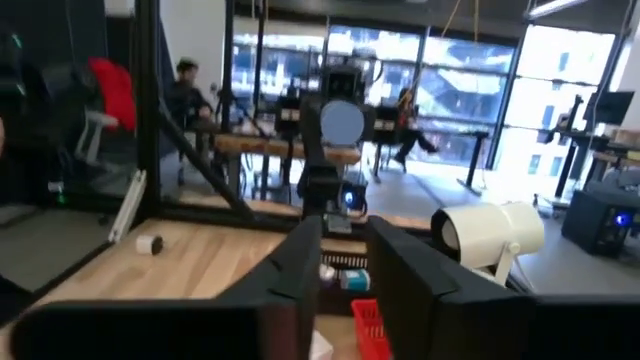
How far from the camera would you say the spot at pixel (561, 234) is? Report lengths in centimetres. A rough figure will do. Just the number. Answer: 304
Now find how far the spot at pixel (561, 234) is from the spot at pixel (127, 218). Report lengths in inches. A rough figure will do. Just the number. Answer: 143
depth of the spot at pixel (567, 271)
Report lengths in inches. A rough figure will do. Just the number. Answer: 93
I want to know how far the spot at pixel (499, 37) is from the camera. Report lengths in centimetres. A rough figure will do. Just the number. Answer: 384
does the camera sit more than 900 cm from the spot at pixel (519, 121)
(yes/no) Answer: No
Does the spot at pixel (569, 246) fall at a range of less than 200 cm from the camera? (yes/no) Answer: No
